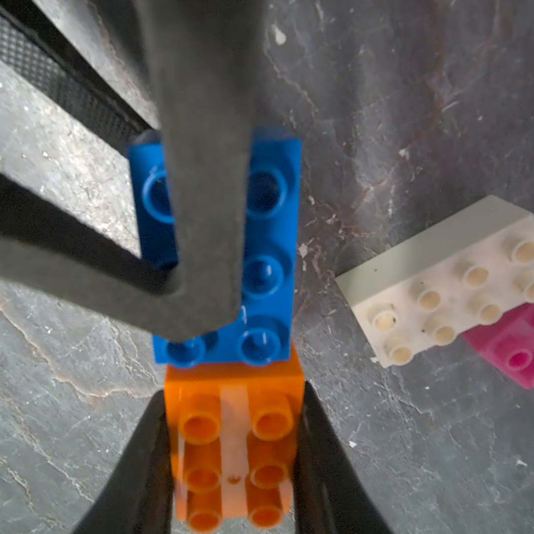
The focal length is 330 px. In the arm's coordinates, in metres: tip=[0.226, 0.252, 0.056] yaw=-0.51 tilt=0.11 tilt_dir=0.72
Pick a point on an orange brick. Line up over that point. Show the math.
Orange brick: at (234, 404)
Where the gripper would land: (226, 416)
Offset right in the image ≈ 0.002 m
Offset up in the image ≈ 0.015 m
Image right, in the arm's axes = (cos(yaw), sin(yaw)) = (cos(-0.51), sin(-0.51)) = (0.873, -0.488)
Image up, in the arm's axes = (-sin(yaw), cos(yaw)) = (0.488, 0.873)
Move = offset right * image right + offset up * image up = 0.002 * (0.873, -0.488) + 0.015 * (0.488, 0.873) = (0.009, 0.012) m
Goal = tip + move = (0.226, 0.252) + (0.009, 0.012) = (0.235, 0.264) m
Distance to move = sqrt(0.009^2 + 0.012^2) = 0.015 m
Lined up before the move (within 0.02 m)? 0.015 < 0.02, so yes
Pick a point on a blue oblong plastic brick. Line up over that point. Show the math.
Blue oblong plastic brick: at (253, 341)
Where the gripper would land: (226, 416)
Offset right in the image ≈ 0.006 m
Offset up in the image ≈ 0.033 m
Image right, in the arm's axes = (cos(yaw), sin(yaw)) = (cos(-0.51), sin(-0.51)) = (0.873, -0.488)
Image up, in the arm's axes = (-sin(yaw), cos(yaw)) = (0.488, 0.873)
Move = offset right * image right + offset up * image up = 0.006 * (0.873, -0.488) + 0.033 * (0.488, 0.873) = (0.021, 0.026) m
Goal = tip + move = (0.226, 0.252) + (0.021, 0.026) = (0.247, 0.278) m
Distance to move = sqrt(0.021^2 + 0.026^2) = 0.033 m
Lined up before the move (within 0.02 m)? 0.033 >= 0.02, so no
